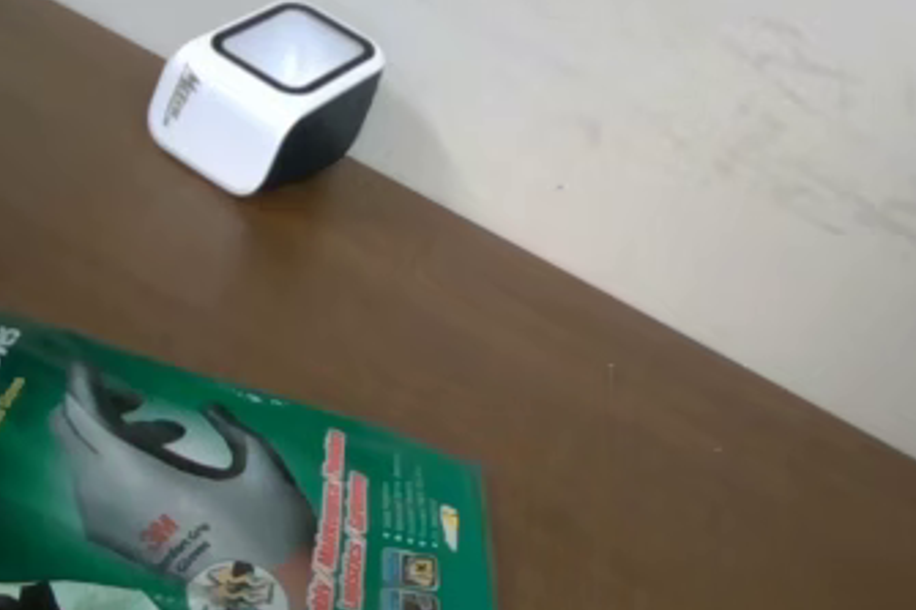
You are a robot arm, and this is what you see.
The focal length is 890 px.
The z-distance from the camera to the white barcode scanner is 50.8 cm.
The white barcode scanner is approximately 12.2 cm in width.
